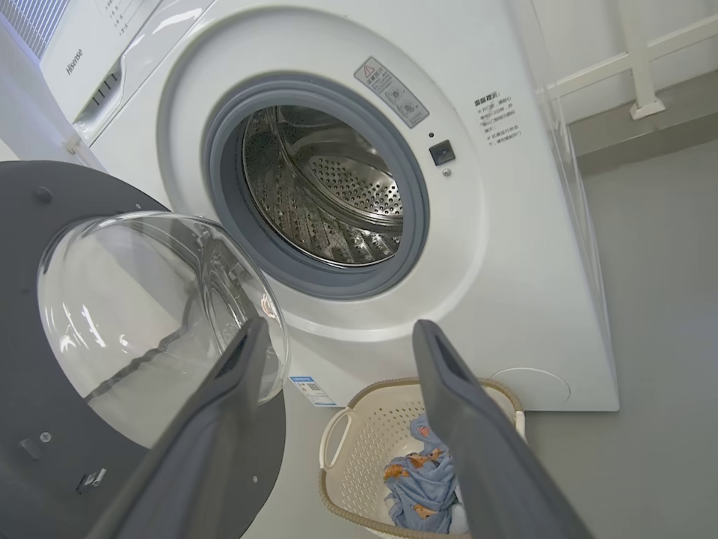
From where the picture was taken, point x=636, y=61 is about 37 inches away.
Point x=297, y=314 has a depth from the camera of 25 inches.
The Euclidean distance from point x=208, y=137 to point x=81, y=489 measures 16 inches.
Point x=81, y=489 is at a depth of 9 inches.
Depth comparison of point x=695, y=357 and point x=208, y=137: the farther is point x=695, y=357.
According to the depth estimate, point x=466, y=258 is 18 inches from the camera.
